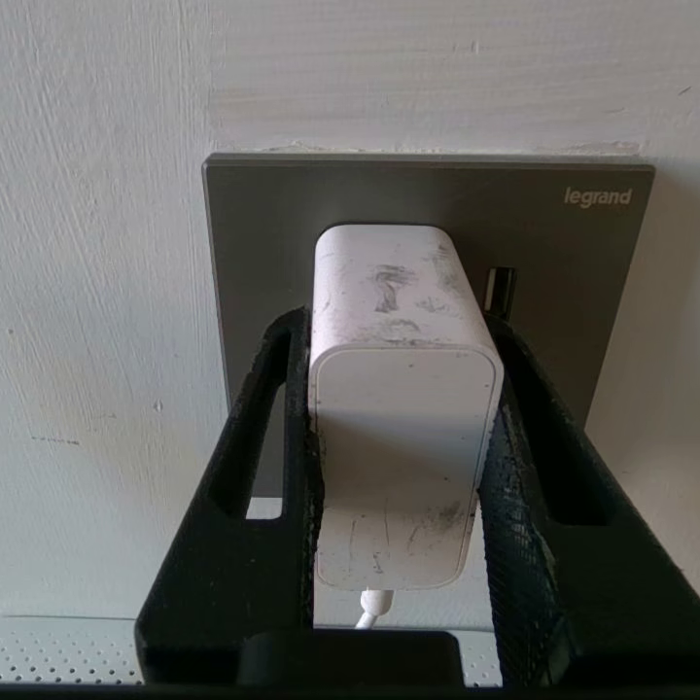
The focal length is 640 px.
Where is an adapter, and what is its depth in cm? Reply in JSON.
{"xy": [400, 389], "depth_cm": 9.7}
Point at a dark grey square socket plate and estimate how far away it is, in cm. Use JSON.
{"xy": [427, 193], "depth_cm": 12.8}
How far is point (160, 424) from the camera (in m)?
0.170
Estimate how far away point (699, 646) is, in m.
0.063
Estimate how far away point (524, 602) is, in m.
0.080
